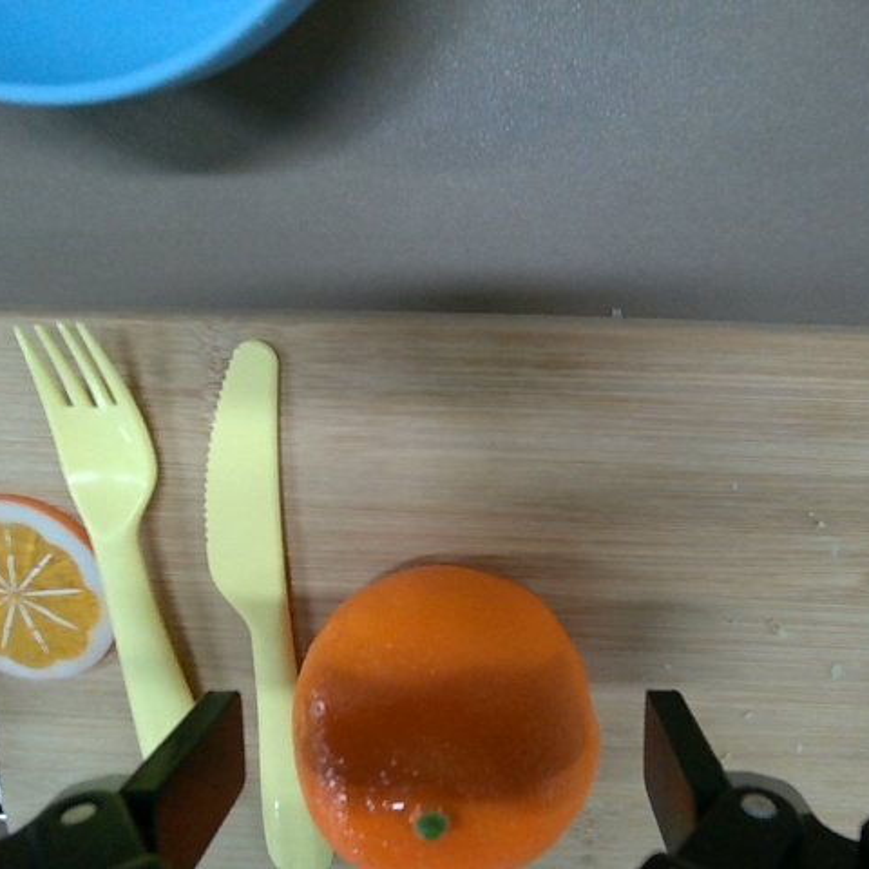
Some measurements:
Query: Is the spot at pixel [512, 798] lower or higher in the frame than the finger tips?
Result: lower
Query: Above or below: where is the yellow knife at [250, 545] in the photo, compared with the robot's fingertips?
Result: above
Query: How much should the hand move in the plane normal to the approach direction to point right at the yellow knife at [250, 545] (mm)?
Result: left 55 and up 31
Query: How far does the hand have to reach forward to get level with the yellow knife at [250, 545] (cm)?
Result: 3.1
